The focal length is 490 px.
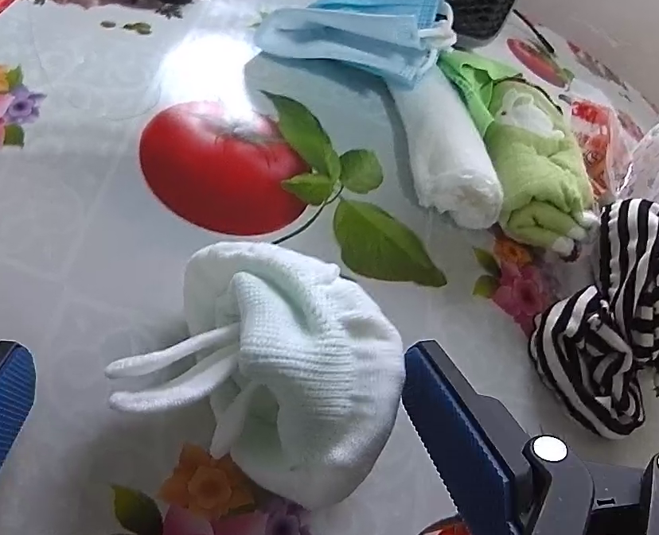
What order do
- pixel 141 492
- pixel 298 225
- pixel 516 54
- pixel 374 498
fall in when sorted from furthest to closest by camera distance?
pixel 516 54 > pixel 298 225 > pixel 374 498 > pixel 141 492

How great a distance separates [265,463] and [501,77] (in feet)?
0.800

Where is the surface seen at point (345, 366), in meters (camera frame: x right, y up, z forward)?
(0.004, -0.021, 0.102)

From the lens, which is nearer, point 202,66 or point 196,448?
point 196,448

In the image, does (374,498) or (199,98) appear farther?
(199,98)

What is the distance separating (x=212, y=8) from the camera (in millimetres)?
235

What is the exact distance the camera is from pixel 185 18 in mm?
220

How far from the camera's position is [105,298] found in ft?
0.437

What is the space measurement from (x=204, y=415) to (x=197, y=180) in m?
0.084

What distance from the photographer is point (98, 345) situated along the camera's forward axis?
0.125 m

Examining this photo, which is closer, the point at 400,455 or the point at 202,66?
the point at 400,455

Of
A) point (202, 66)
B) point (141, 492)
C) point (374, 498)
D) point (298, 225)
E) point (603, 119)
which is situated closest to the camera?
point (141, 492)

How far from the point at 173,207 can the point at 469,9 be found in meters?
0.246

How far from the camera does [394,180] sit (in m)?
0.212

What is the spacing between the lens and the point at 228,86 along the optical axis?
20.2 cm

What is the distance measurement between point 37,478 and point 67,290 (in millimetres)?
57

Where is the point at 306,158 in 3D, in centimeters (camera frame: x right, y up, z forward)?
(-0.9, 4.4, 19.6)

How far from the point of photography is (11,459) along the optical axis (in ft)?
0.326

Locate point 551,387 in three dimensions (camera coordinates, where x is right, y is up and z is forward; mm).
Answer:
(94, -50, 185)

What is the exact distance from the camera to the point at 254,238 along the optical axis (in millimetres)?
167

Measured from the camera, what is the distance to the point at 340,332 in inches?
4.13

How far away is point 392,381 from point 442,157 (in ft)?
0.387

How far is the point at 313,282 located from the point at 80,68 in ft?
0.479
